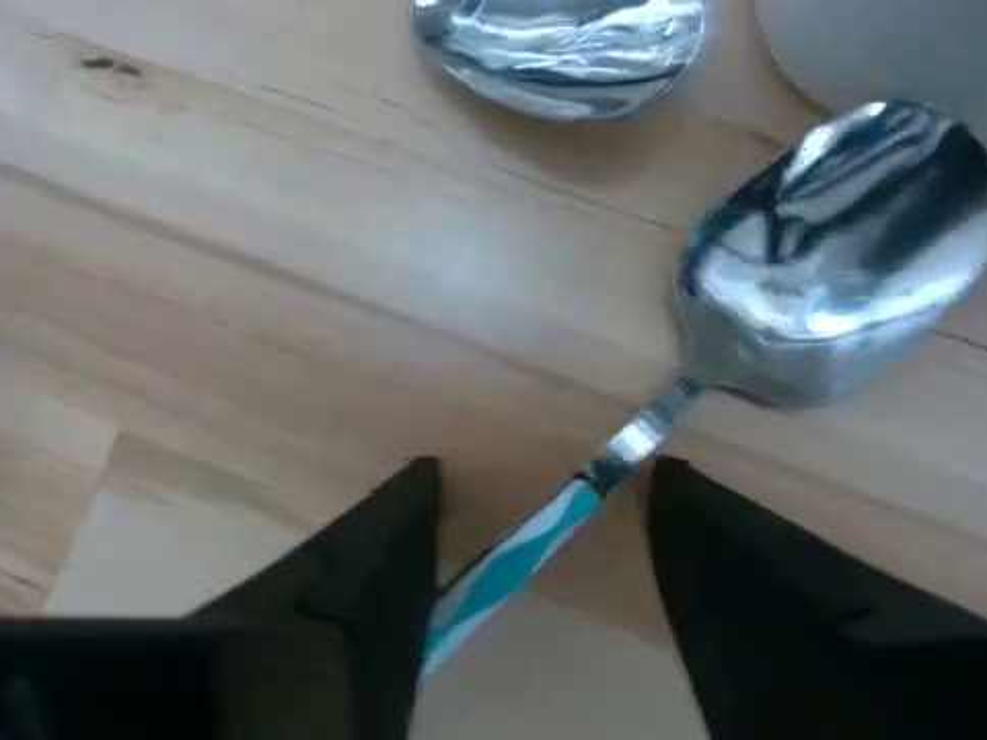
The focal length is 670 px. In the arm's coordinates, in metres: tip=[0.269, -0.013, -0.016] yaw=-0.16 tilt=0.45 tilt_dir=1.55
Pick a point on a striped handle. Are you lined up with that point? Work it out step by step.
Striped handle: pixel (500, 572)
Going straight down, the gripper lands at: (551, 483)
Gap right in the image ≈ -0.008 m
Gap up in the image ≈ -0.012 m
Image right, in the arm's axes = (cos(yaw), sin(yaw)) = (cos(-0.16), sin(-0.16)) = (0.987, -0.159)
Image up, in the arm's axes = (-sin(yaw), cos(yaw)) = (0.159, 0.987)
Move = gap right × image right + gap up × image up = -0.008 × (0.987, -0.159) + (-0.012) × (0.159, 0.987) = (-0.010, -0.011) m
Target = tip + move = (0.269, -0.013) + (-0.010, -0.011) = (0.259, -0.024) m
Length of the move = √((-0.010)² + (-0.011)²) = 0.015 m
Lined up (within 0.02 m)? 0.015 < 0.02, so yes
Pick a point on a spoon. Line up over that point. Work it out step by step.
Spoon: pixel (572, 60)
Going straight down, the gripper lands at: (551, 483)
Gap right in the image ≈ 0.003 m
Gap up in the image ≈ 0.065 m
Image right, in the arm's axes = (cos(yaw), sin(yaw)) = (cos(-0.16), sin(-0.16)) = (0.987, -0.159)
Image up, in the arm's axes = (-sin(yaw), cos(yaw)) = (0.159, 0.987)
Move = gap right × image right + gap up × image up = 0.003 × (0.987, -0.159) + 0.065 × (0.159, 0.987) = (0.013, 0.064) m
Target = tip + move = (0.269, -0.013) + (0.013, 0.064) = (0.282, 0.051) m
Length of the move = √(0.013² + 0.064²) = 0.065 m
Lined up already (within 0.02 m)? 0.065 ≥ 0.02, so no
